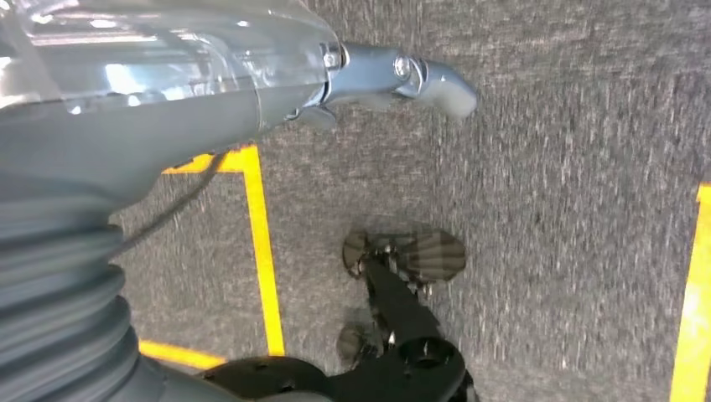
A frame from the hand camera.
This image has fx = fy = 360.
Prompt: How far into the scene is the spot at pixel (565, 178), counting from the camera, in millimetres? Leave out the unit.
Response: 584

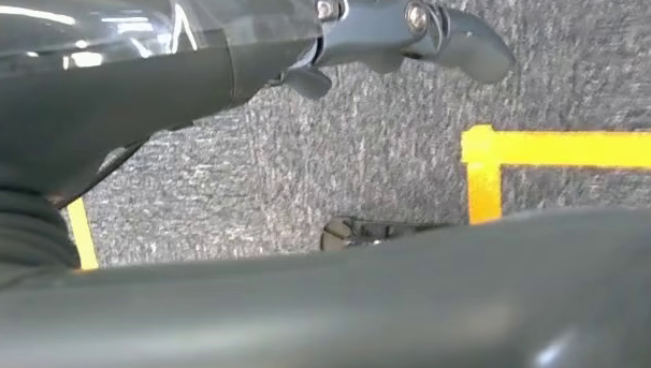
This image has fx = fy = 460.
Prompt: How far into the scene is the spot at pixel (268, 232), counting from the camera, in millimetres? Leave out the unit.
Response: 757

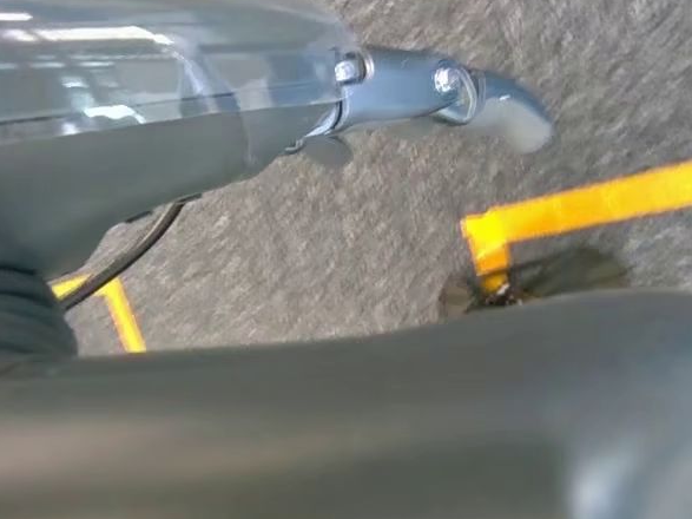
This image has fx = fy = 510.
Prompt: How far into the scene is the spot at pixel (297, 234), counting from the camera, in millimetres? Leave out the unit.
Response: 763

